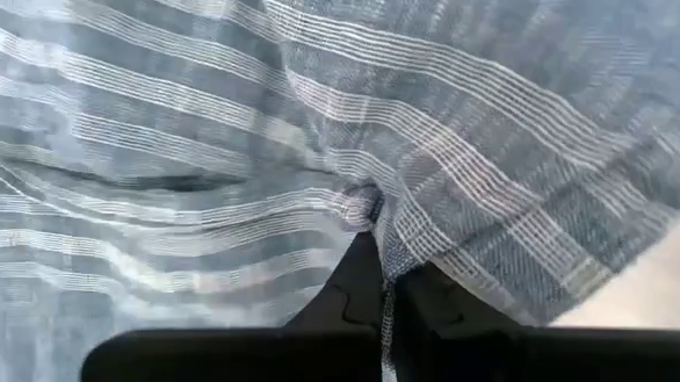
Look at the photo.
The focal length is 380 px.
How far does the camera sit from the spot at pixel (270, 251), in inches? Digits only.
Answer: 5.4
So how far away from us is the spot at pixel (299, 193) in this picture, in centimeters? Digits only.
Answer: 12.9
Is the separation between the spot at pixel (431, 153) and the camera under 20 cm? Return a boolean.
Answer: True
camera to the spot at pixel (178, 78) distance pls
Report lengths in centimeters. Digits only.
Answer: 12.7
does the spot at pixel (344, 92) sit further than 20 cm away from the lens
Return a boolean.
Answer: False
